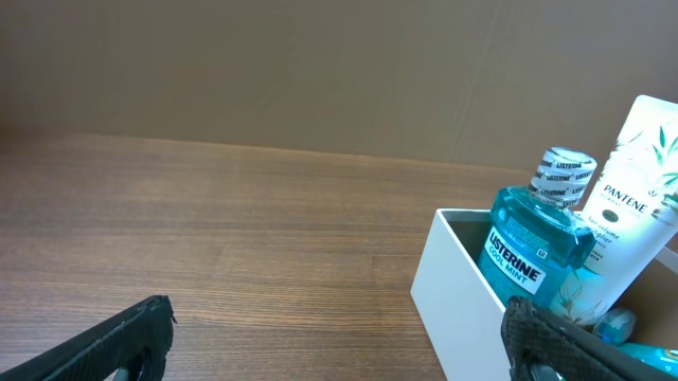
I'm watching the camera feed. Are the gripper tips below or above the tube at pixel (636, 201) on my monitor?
Below

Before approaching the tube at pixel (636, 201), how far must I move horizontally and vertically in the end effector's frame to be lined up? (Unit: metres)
Right by 0.215 metres; down by 0.042 metres

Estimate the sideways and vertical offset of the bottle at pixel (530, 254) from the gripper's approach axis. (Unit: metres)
Right by 0.139 metres; down by 0.078 metres

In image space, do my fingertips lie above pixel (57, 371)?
Yes

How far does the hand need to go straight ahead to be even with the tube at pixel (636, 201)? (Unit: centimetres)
14.7 centimetres

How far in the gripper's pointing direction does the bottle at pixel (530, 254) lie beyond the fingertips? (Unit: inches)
5.2 inches

